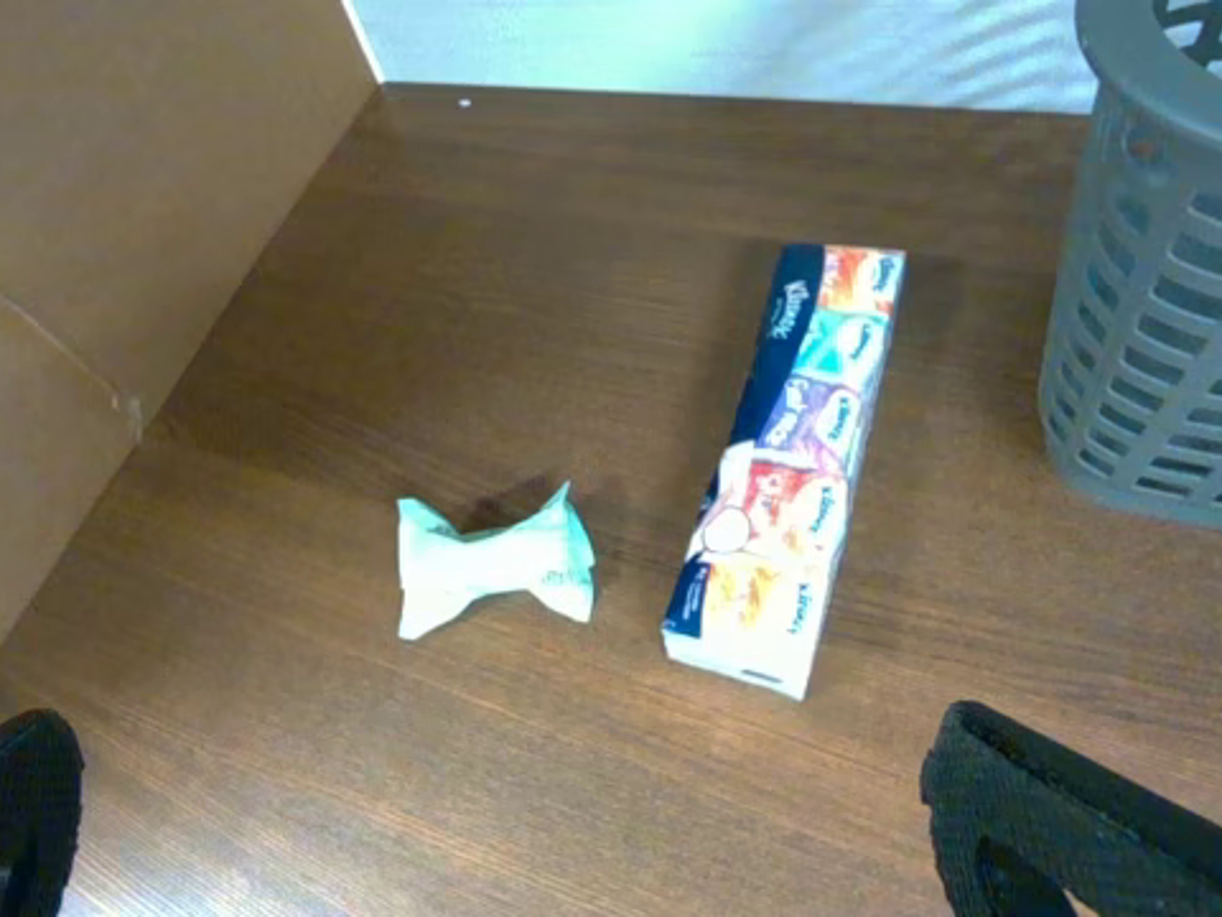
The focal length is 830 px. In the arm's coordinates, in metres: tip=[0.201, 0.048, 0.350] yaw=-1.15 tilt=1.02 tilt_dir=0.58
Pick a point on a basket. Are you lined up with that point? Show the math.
Basket: pixel (1192, 360)
Spot straight below the gripper: (713, 909)
Gap right in the picture ≈ 0.203 m
Gap up in the picture ≈ 0.170 m
Picture right, in the arm's axes = (cos(yaw), sin(yaw)) = (cos(-1.15), sin(-1.15)) = (0.408, -0.913)
Picture up, in the arm's axes = (-sin(yaw), cos(yaw)) = (0.913, 0.408)
Move = gap right * picture right + gap up * picture up = 0.203 * (0.408, -0.913) + 0.170 * (0.913, 0.408) = (0.238, -0.116) m
Goal = tip + move = (0.201, 0.048) + (0.238, -0.116) = (0.439, -0.068) m
Length of the move = sqrt(0.238^2 + (-0.116)^2) = 0.265 m
Lined up (within 0.02 m)? 0.265 >= 0.02, so no
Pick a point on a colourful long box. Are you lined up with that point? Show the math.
Colourful long box: pixel (772, 523)
Spot straight below the gripper: (713, 909)
Gap right in the picture ≈ 0.052 m
Gap up in the picture ≈ 0.173 m
Picture right, in the arm's axes = (cos(yaw), sin(yaw)) = (cos(-1.15), sin(-1.15)) = (0.408, -0.913)
Picture up, in the arm's axes = (-sin(yaw), cos(yaw)) = (0.913, 0.408)
Move = gap right * picture right + gap up * picture up = 0.052 * (0.408, -0.913) + 0.173 * (0.913, 0.408) = (0.179, 0.023) m
Goal = tip + move = (0.201, 0.048) + (0.179, 0.023) = (0.380, 0.071) m
Length of the move = sqrt(0.179^2 + 0.023^2) = 0.180 m
Lined up (within 0.02 m)? 0.180 >= 0.02, so no
